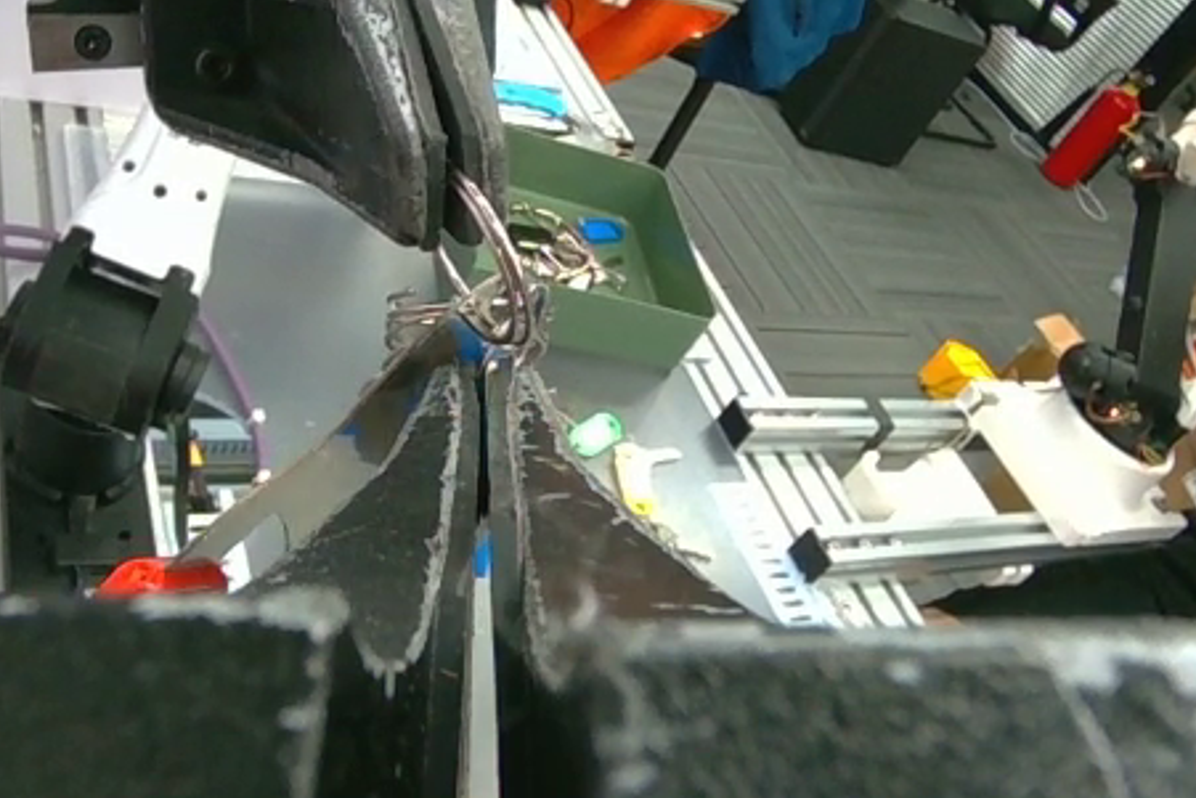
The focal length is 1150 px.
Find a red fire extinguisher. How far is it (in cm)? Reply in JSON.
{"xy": [1088, 144], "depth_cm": 379.1}
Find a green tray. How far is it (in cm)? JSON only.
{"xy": [635, 324], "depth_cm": 83.1}
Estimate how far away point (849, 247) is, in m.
2.862
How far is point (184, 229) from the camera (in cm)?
51.6
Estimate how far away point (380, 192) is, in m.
0.132
